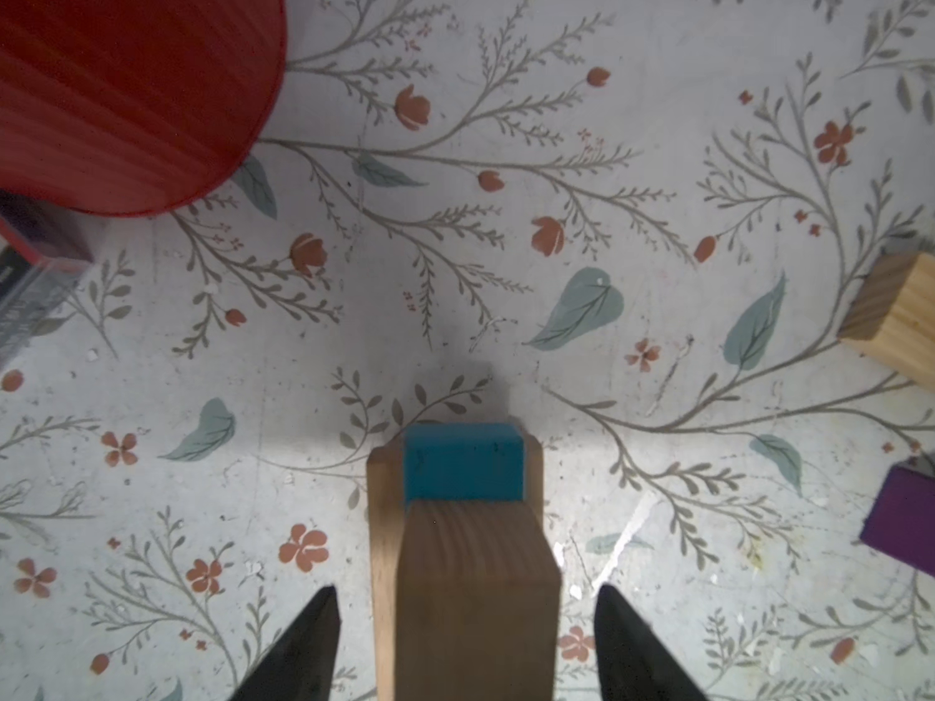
I need to center on the red pencil cup near (96, 103). Shift left or right?

Left.

Along the approach direction, how far must the gripper still advance to reach the teal-blue block near (462, 460)?

About 1.9 cm.

How far in the gripper's pointing direction does the red pencil cup near (96, 103) lie beyond the fingertips?

About 3.8 cm.

how do i move the hand so it points straight at the teal-blue block near (462, 460), left/right and up/down

0.0 cm to the right, 2.5 cm up.

Please report the up or down distance, in the wrist camera image, between the gripper's pointing line and the red pencil cup near (96, 103).

9.5 cm up.

